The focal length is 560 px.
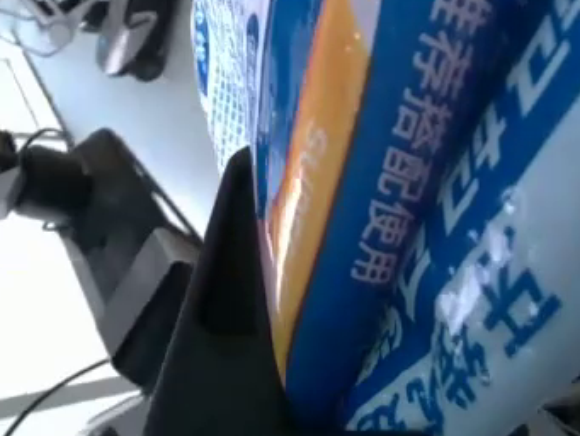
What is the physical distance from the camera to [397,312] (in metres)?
0.07

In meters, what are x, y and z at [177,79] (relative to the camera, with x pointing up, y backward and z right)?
(0.476, -1.863, -0.386)

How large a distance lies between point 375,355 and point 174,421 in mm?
29

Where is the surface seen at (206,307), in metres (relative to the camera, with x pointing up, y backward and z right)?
(-0.014, -0.088, -0.013)

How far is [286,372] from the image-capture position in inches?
3.08

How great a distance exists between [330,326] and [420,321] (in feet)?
0.04

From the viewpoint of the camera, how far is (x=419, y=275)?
0.07 meters

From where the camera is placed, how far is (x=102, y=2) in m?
1.82

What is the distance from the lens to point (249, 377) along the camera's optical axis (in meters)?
0.08

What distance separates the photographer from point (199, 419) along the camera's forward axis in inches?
3.02

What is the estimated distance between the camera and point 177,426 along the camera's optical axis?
0.249 ft

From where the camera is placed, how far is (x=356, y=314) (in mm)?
71

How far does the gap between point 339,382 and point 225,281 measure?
0.98 inches

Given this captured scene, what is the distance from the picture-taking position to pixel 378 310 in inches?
2.77

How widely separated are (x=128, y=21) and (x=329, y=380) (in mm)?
1866

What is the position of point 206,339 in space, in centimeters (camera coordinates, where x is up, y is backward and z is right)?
(-1.8, -8.4, -1.3)
